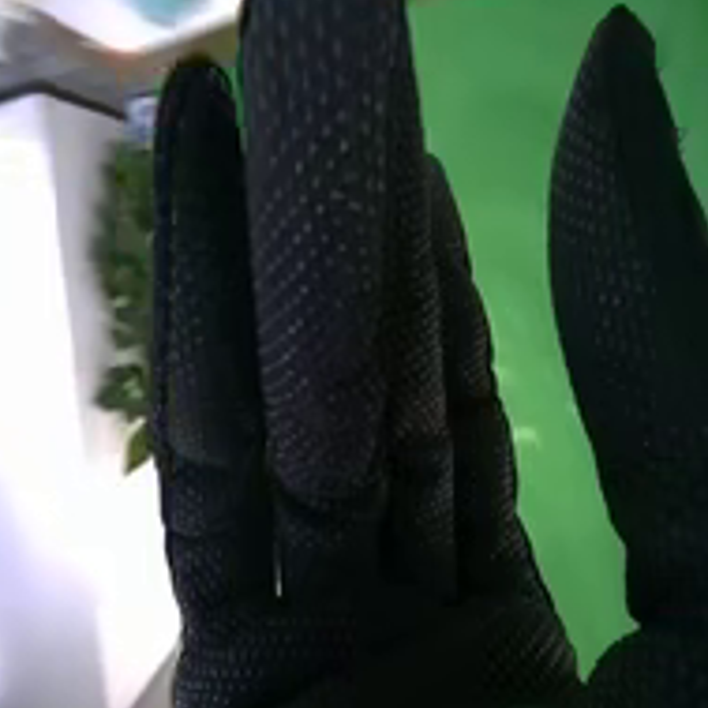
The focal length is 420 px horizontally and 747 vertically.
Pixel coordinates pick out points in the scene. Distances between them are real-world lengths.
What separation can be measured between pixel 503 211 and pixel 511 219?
0.87 inches

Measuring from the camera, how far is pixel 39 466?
2.54 m

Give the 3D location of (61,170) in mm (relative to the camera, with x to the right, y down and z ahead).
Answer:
(-1624, -573, 2363)

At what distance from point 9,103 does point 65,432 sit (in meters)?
1.07

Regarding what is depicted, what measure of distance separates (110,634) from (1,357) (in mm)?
1137

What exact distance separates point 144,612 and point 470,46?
9.457 ft

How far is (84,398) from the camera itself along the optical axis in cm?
248.6

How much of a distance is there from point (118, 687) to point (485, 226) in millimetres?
2812

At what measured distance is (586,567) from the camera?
1.10 metres

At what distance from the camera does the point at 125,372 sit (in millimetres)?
2719

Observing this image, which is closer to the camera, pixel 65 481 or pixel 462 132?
pixel 462 132

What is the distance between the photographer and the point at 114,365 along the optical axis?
2647mm

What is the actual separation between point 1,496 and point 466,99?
3007 millimetres

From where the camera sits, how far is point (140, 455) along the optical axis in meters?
2.83

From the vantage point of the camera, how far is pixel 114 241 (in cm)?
263.5

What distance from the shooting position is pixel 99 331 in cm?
256.0

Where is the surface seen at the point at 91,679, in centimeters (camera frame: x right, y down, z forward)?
(-163.3, 114.2, 261.9)

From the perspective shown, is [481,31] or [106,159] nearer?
[481,31]

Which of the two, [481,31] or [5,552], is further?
[5,552]

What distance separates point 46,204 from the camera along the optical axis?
236.8 cm

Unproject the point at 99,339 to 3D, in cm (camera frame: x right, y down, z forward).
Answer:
(-153.7, -5.0, 256.1)
